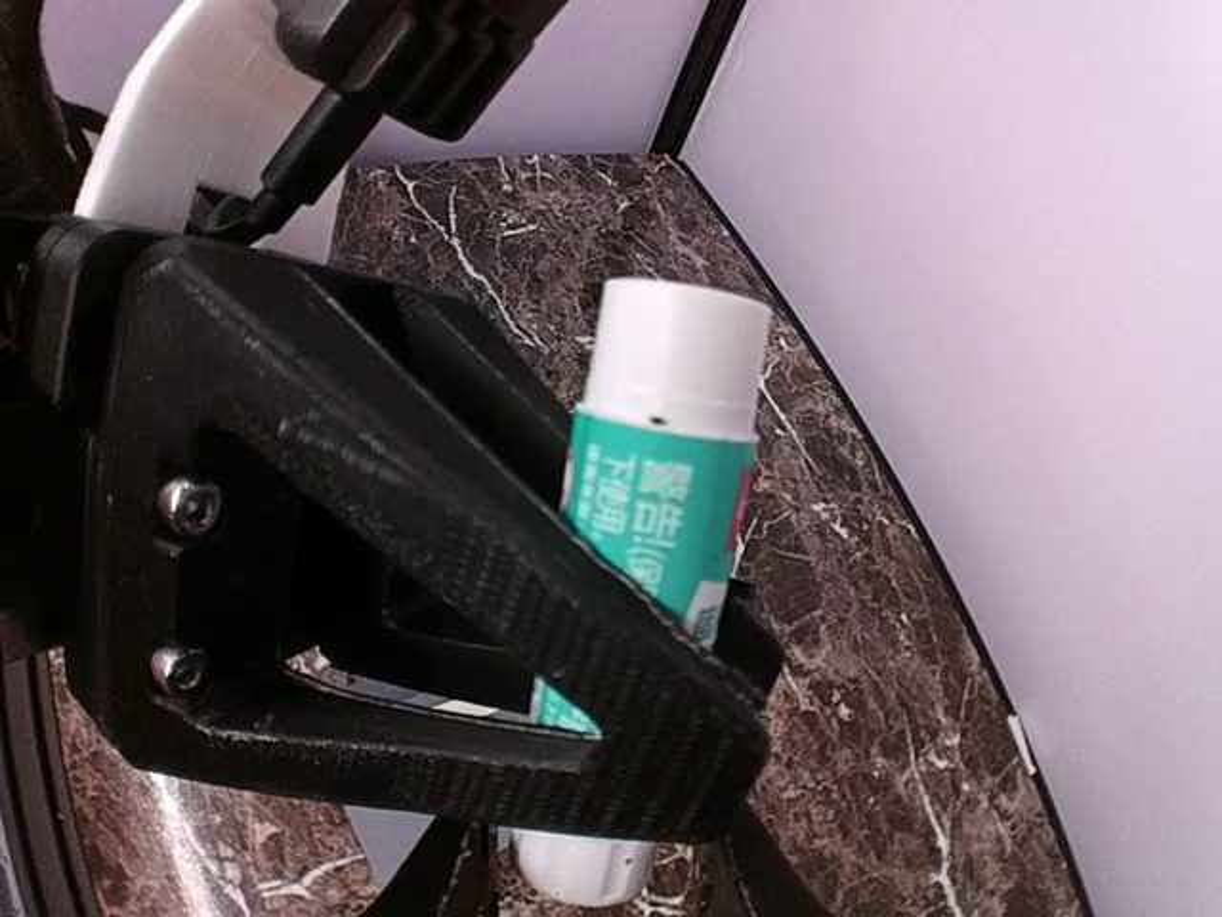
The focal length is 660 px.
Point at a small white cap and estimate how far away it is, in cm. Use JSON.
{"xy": [680, 348], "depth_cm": 6.4}
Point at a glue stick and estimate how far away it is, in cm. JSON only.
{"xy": [663, 425], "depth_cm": 6.4}
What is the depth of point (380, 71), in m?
0.074
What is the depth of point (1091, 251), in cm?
38.3
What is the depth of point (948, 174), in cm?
48.4
